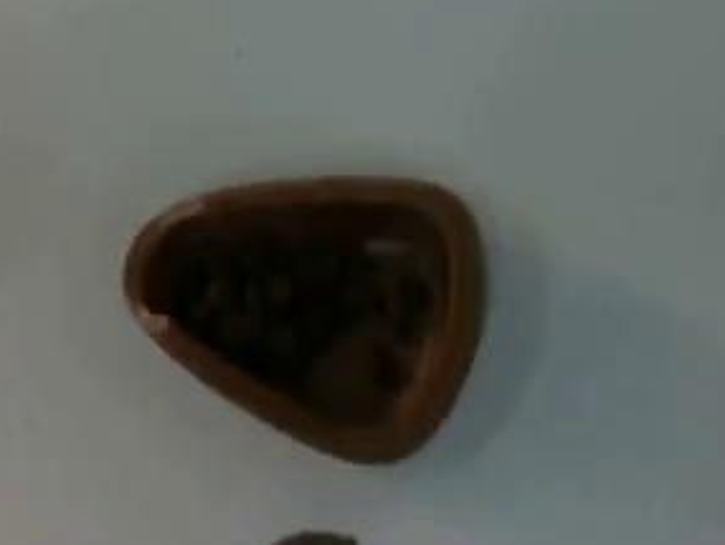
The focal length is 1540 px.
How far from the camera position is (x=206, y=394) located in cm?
42.0

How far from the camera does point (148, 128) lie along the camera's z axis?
1.447ft

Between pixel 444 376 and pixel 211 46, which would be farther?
pixel 211 46

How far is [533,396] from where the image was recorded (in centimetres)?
41.4

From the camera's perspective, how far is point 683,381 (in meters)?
0.412

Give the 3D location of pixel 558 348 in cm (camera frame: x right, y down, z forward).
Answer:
(5.3, 2.1, 41.7)

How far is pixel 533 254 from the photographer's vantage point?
424 millimetres

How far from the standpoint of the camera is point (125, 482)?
415 mm

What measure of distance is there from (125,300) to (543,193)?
0.119 metres

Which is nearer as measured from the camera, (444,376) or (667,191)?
(444,376)

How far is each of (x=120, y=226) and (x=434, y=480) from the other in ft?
0.370

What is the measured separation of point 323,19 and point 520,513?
0.152m

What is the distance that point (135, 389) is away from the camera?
0.421m

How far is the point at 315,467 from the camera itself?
1.354 feet

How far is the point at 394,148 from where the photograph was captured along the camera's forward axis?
43.5cm

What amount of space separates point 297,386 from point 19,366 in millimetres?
79

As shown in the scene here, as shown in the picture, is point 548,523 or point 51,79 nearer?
point 548,523

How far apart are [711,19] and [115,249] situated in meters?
0.182

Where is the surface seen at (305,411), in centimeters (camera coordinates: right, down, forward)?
(-1.4, 3.5, 39.2)

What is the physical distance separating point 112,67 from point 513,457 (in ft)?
0.525

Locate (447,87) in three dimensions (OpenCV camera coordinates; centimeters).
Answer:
(2.4, -5.3, 43.9)
